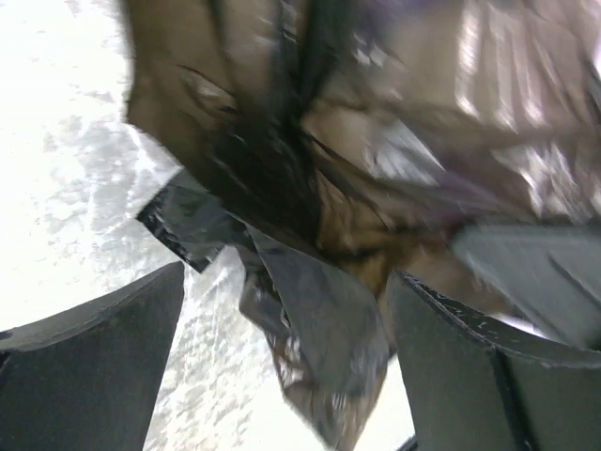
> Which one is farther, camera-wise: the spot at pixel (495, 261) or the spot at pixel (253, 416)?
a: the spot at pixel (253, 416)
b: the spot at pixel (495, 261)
a
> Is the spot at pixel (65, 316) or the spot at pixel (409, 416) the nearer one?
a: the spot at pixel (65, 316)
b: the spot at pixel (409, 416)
a
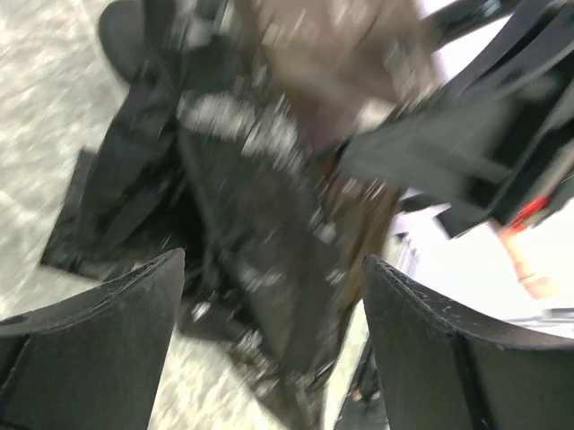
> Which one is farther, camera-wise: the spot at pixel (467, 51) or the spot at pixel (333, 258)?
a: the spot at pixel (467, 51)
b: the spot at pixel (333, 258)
a
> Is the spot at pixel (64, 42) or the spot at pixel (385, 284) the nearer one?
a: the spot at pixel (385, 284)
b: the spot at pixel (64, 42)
a
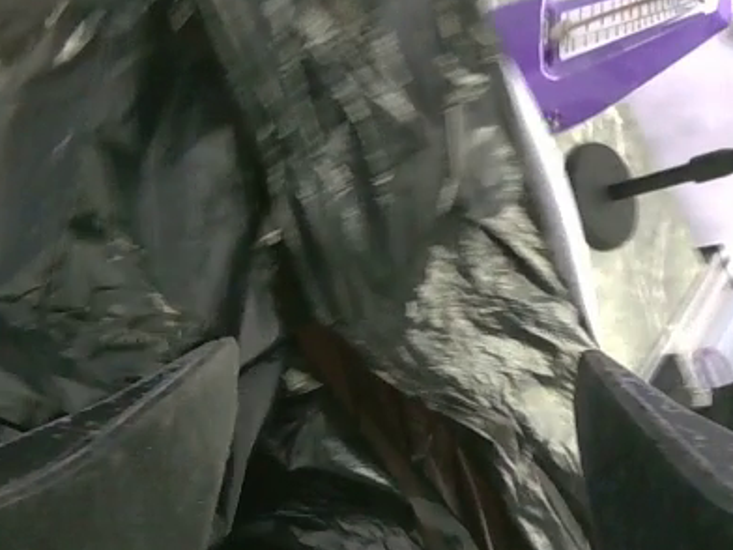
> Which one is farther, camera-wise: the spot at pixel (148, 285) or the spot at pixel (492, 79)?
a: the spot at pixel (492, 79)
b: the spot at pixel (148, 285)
a
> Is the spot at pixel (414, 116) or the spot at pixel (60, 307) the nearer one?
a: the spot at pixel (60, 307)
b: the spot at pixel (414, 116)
a
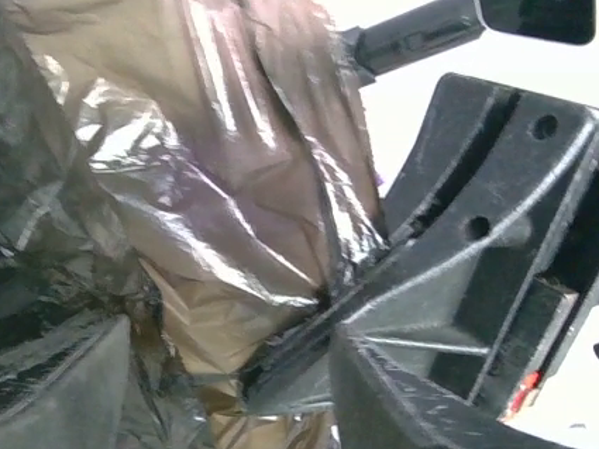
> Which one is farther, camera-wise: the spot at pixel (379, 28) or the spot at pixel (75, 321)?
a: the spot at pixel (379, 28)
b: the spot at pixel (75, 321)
a
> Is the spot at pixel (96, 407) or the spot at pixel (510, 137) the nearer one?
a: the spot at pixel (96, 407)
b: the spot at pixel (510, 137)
a
